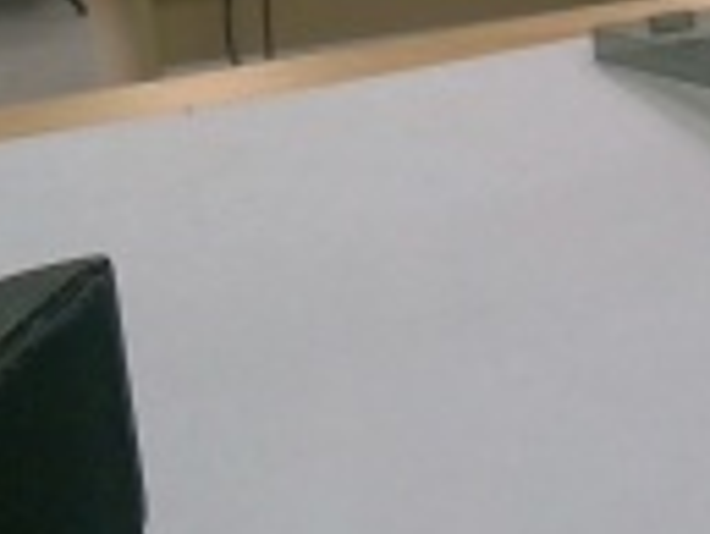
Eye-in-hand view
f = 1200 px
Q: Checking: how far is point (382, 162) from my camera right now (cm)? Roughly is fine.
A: 39 cm
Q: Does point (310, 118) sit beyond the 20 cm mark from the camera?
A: yep
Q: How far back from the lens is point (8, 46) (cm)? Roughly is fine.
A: 294 cm
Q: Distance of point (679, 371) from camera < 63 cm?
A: yep
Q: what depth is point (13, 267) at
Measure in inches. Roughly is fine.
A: 14 in
